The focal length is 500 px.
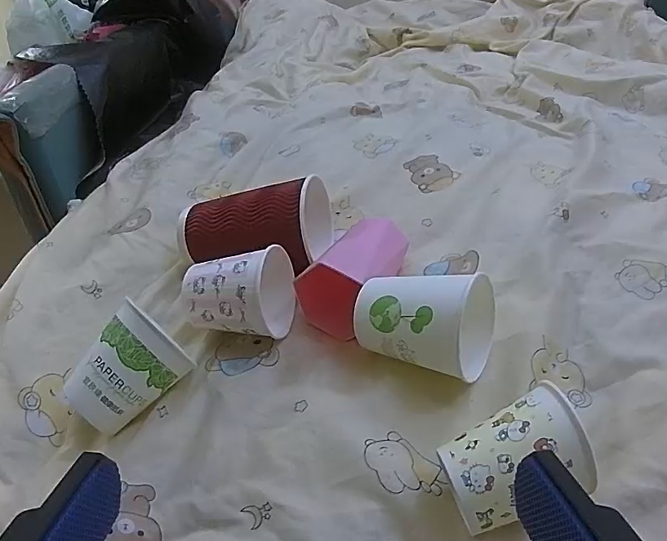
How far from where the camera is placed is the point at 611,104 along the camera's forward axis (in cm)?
67.1

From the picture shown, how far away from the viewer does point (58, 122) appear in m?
0.591

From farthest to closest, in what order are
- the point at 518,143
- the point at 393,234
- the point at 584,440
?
the point at 518,143, the point at 393,234, the point at 584,440

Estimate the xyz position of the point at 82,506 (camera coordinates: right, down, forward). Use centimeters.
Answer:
(-5.2, 4.7, 8.5)

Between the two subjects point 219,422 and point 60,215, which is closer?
point 219,422

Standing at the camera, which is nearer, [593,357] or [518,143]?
[593,357]

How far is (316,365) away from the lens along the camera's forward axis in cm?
35.8

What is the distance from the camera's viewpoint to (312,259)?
0.411 metres

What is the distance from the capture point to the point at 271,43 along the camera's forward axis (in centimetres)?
101.6

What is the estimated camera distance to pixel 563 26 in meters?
0.992

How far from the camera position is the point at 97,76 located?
0.681 meters

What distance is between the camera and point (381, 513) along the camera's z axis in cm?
25.8

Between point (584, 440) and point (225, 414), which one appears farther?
point (225, 414)

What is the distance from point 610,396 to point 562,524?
0.835ft

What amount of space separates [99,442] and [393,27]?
3.721 ft

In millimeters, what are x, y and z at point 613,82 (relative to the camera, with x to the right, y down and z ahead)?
(456, -316, 691)

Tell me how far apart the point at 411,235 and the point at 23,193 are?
0.494 meters

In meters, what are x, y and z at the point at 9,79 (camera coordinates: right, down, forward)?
(-0.648, -0.406, 0.815)

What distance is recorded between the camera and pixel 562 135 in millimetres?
597

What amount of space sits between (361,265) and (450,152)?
280 millimetres

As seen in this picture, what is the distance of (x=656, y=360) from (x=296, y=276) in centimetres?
28.9

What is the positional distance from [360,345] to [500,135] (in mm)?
407

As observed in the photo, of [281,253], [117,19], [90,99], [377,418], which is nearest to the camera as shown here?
[377,418]
